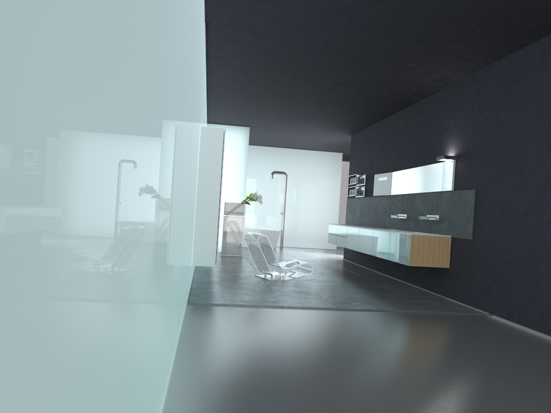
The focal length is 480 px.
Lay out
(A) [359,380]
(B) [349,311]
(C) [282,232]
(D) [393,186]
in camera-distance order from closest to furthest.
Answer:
(A) [359,380] < (B) [349,311] < (D) [393,186] < (C) [282,232]

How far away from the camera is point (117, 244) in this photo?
1106mm

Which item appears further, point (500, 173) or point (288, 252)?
point (288, 252)

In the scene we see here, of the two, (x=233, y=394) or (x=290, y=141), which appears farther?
(x=290, y=141)

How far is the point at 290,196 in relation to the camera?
1824 centimetres

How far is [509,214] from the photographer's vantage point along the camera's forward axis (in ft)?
21.9

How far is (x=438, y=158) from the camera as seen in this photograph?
27.7ft

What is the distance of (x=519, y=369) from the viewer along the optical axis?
4405 mm

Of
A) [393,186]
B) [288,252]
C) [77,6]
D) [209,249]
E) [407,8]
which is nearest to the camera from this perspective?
[77,6]

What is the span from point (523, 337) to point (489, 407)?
2699mm

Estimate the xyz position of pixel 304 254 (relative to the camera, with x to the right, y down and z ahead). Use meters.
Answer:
(0.93, 1.22, 15.41)

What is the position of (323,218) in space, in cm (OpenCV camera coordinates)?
(184, 5, 1842)

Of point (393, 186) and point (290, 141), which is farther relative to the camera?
point (290, 141)

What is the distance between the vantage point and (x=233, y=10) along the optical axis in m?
5.99

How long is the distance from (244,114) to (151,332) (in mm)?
10905

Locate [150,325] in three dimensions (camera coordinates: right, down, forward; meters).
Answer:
(-0.51, 0.44, 1.95)

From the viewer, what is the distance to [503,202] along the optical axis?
270 inches

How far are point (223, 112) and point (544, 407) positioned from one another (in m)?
10.3

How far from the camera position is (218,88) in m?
9.95

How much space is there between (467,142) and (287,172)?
1066 centimetres

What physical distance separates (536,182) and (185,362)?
4963 mm

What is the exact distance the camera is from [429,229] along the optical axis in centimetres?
901

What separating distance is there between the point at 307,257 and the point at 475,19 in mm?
9369
